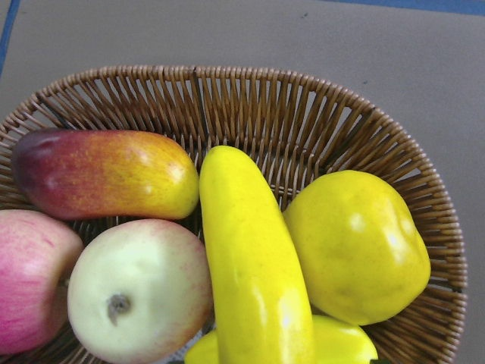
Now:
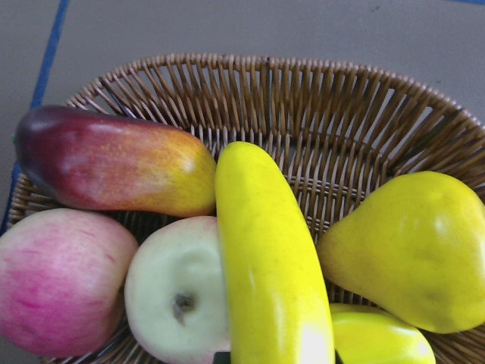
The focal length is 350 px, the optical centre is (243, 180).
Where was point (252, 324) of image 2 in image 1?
moved
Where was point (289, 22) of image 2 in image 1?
out of view
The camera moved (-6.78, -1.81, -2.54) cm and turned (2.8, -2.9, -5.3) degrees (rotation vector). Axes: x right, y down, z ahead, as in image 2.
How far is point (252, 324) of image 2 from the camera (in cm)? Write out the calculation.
Same point in image 1: it moved, so can't triangulate
Estimated depth ≈ 11.1 cm
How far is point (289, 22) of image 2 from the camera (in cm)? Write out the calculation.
Same point in image 1: out of view, so can't triangulate
Estimated depth ≈ 30.5 cm
